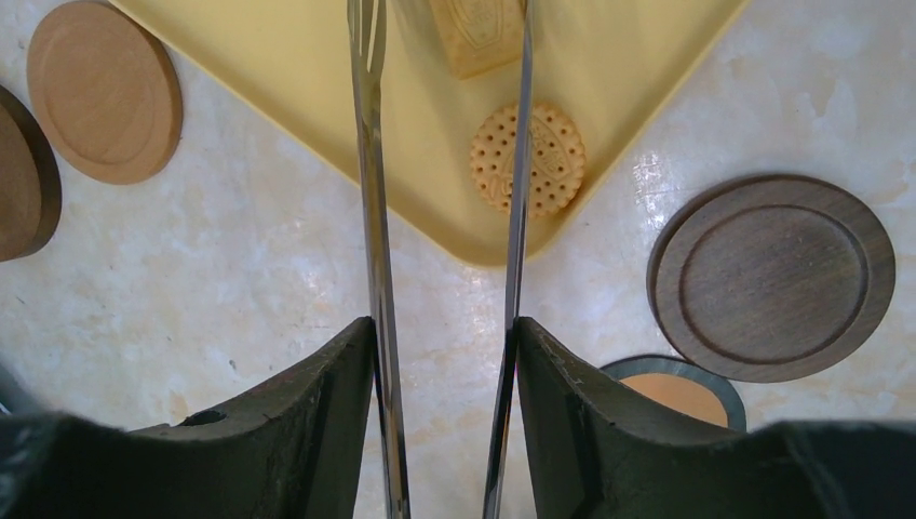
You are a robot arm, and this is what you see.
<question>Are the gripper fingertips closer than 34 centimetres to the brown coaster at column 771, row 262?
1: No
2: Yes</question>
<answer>2</answer>
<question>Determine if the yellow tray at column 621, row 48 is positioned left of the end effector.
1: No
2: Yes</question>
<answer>1</answer>
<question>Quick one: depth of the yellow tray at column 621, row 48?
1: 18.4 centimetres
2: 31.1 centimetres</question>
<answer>1</answer>
